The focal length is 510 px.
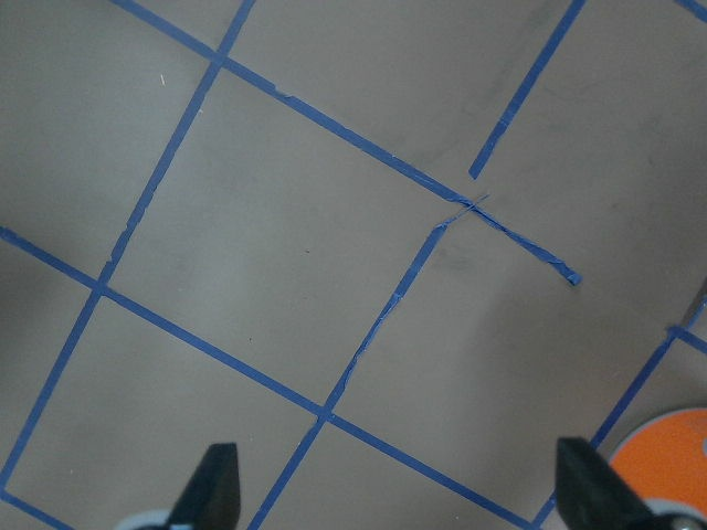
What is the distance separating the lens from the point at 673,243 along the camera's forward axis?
1.513 ft

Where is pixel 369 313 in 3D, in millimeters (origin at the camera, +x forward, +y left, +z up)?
(482, -13, -45)

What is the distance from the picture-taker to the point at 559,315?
18.72 inches

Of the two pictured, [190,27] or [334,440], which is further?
[334,440]

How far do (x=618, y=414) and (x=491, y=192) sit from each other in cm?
24.5

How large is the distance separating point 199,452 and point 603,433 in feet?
1.290

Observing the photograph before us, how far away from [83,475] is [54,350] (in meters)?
0.132

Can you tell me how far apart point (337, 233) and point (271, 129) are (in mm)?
110

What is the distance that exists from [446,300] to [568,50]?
0.241 metres

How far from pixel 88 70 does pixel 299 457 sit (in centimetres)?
40.9

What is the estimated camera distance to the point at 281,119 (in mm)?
456

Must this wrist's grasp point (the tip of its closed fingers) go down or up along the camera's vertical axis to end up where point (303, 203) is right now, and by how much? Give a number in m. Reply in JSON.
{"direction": "up", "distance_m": 0.114}

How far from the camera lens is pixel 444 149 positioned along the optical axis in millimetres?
456

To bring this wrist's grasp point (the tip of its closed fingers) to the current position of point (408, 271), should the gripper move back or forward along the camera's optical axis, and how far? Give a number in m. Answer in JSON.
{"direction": "forward", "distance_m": 0.314}

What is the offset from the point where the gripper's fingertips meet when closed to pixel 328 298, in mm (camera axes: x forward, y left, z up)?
(321, 37, 26)

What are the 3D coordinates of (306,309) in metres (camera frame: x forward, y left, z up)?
(0.483, 0.046, -0.042)

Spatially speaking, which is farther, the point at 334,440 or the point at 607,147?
the point at 334,440

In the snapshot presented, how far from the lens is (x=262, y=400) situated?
499 millimetres

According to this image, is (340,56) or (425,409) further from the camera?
(425,409)

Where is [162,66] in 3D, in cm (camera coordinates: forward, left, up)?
(45.1, 17.0, 17.4)

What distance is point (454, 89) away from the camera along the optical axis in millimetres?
447

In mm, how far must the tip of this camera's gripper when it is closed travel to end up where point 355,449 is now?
365

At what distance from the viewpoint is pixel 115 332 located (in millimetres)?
493

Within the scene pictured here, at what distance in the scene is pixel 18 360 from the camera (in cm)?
50.2

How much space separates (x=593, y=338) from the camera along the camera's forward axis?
18.79 inches
